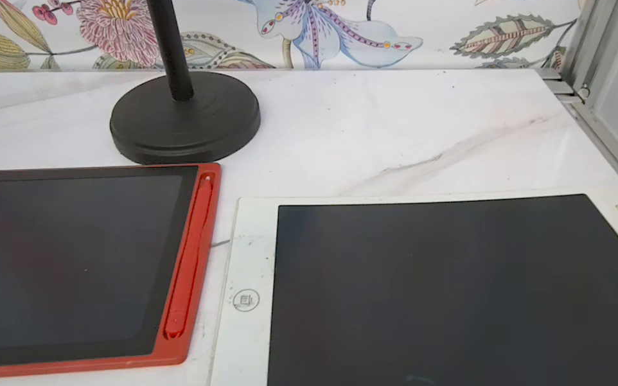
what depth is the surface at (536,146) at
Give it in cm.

32.7 cm.

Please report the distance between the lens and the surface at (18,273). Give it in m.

0.246 m.

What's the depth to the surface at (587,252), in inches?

9.5 in.

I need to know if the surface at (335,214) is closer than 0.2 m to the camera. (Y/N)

N.

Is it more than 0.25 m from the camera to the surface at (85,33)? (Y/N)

Y.

